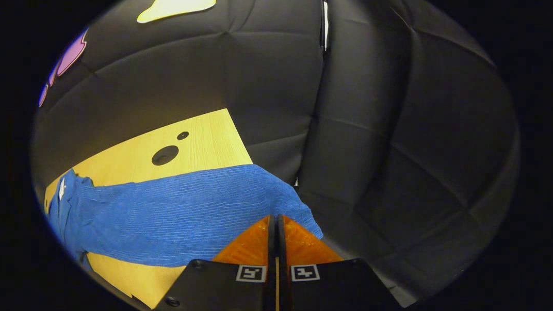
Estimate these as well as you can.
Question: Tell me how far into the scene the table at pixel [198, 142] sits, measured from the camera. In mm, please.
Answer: Its depth is about 275 mm.

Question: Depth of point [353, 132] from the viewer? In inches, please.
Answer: Roughly 17.6 in from the viewpoint.

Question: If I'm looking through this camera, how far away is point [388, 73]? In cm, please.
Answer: Roughly 29.6 cm from the viewpoint.

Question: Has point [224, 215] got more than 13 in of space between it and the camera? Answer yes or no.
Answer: No

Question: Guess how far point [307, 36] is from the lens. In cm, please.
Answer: Approximately 32.2 cm.

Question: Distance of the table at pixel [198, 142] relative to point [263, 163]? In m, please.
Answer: My estimate is 0.325 m.

